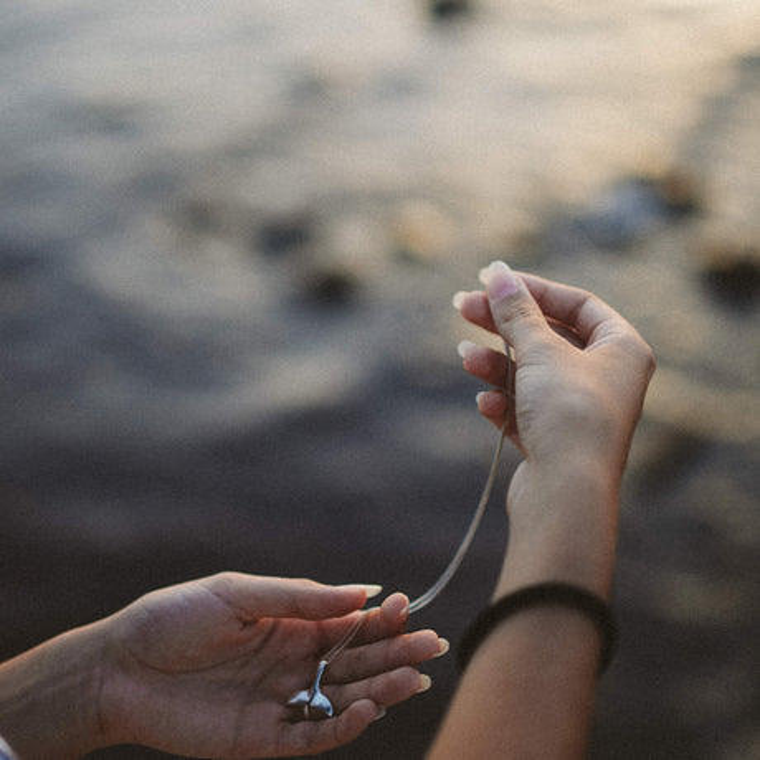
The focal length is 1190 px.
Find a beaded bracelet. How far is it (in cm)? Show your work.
Location: (542, 600)
Endpoints: (471, 623), (610, 610)
Size in pixels = √((610 − 471)² + (623 − 610)²) = 140 px
Real size ≈ 6.3 cm
Distance = focal length × real size / size in pixels = 1190 × 6.3 / 140 = 53.5 cm
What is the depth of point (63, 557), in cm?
72.9
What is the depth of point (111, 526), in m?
0.747
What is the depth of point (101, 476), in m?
0.777
